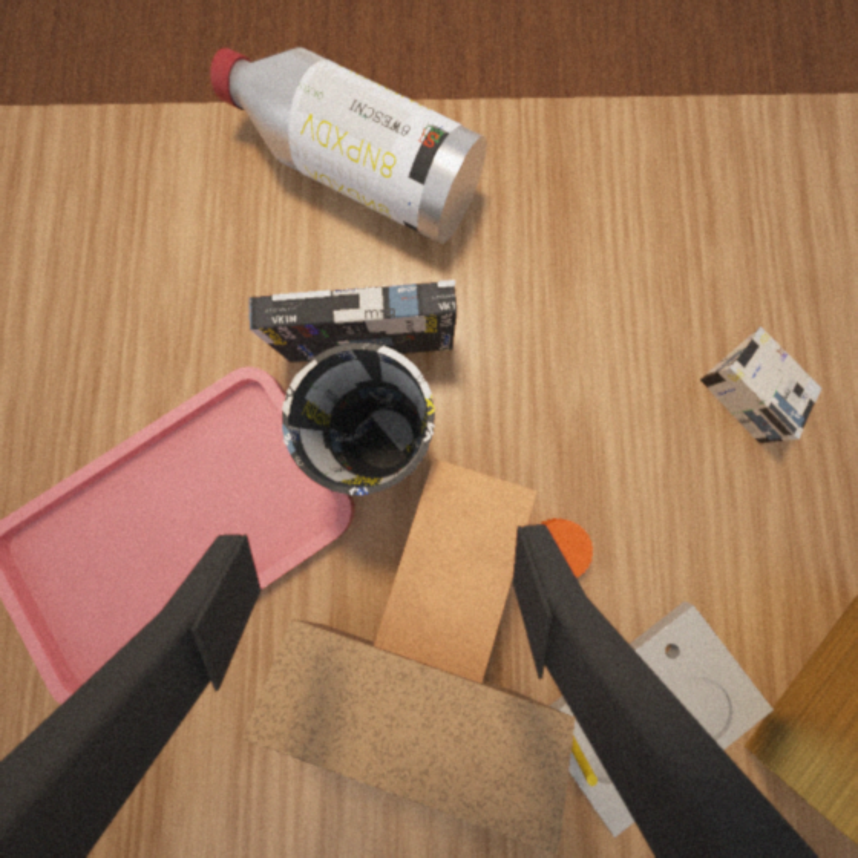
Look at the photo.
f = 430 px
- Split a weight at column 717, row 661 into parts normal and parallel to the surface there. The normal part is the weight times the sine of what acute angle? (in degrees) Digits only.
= 90
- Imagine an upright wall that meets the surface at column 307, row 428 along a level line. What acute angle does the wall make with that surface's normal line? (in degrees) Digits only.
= 85
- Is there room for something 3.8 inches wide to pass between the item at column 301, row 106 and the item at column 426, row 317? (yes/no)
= no
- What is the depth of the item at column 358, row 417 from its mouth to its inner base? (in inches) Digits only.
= 3.8
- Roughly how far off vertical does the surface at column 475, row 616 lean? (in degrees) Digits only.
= 90
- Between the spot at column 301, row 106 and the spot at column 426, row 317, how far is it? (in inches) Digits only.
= 6.0
